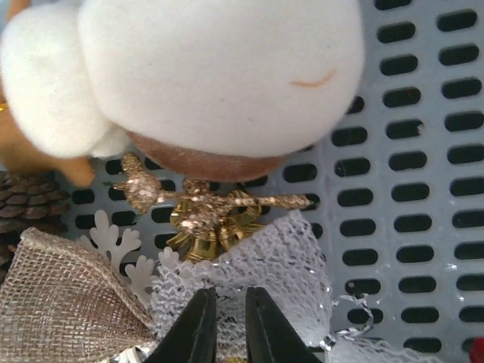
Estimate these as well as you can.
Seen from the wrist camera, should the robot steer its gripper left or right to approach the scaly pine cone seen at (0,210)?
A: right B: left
B
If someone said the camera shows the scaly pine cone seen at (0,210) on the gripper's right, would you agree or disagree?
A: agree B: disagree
B
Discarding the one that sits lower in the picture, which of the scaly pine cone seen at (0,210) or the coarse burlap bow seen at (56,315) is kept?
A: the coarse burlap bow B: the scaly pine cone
B
